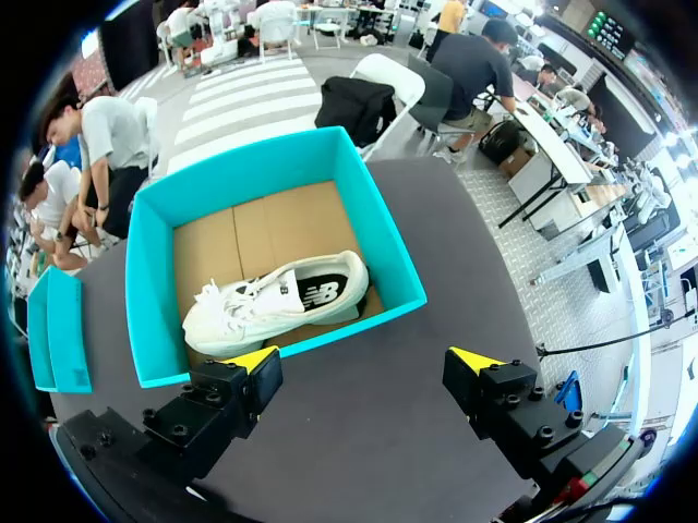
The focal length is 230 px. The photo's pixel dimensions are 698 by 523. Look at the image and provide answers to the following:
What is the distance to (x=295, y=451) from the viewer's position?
10.69 inches

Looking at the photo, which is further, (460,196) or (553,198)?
(553,198)

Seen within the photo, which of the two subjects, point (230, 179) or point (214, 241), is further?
point (214, 241)

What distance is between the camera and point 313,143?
0.329m

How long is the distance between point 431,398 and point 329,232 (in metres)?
0.343

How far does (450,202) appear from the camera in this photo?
0.489 metres

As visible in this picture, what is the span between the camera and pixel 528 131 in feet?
3.007

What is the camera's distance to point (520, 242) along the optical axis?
1.536 meters

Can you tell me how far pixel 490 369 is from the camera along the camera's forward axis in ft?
0.253

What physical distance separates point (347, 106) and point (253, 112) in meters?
1.353

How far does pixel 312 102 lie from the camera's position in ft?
5.513

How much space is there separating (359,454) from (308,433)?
9.4cm

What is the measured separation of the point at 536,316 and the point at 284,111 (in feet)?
8.702

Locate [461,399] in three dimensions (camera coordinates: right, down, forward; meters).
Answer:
(0.046, 0.062, 0.088)

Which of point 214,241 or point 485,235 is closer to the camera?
point 214,241

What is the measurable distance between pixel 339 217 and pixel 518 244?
1688mm

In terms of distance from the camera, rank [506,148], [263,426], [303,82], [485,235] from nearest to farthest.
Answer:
[263,426]
[485,235]
[506,148]
[303,82]

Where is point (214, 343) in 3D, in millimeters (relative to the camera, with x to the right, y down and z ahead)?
(-201, 102, 249)

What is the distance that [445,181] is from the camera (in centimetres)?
50.9

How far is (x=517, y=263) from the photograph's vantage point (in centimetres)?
146.1

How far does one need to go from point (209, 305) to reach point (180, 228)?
228 millimetres

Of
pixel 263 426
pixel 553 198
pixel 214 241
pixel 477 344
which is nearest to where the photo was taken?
pixel 263 426

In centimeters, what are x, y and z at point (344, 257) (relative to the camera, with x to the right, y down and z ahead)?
(-2.4, -1.2, 27.2)
